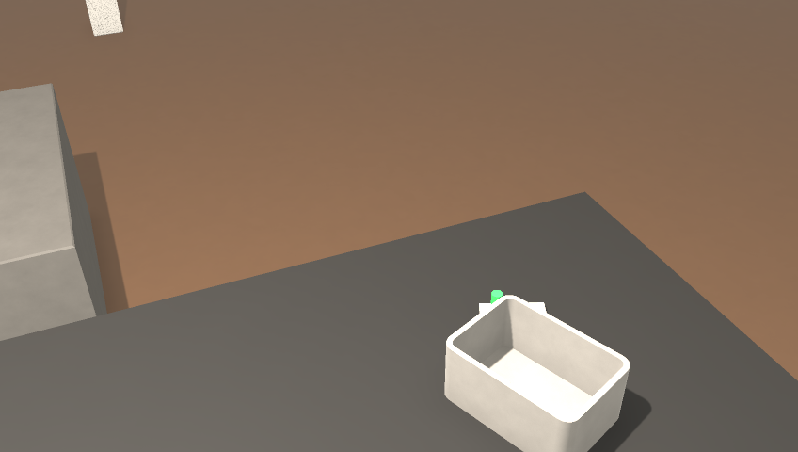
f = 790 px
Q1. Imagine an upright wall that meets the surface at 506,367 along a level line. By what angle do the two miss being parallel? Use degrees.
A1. 90

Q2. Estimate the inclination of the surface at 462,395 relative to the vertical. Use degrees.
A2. 0

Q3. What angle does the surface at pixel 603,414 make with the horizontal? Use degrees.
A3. 90

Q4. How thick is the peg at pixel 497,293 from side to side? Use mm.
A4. 13

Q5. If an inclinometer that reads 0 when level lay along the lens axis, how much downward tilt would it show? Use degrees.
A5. 35

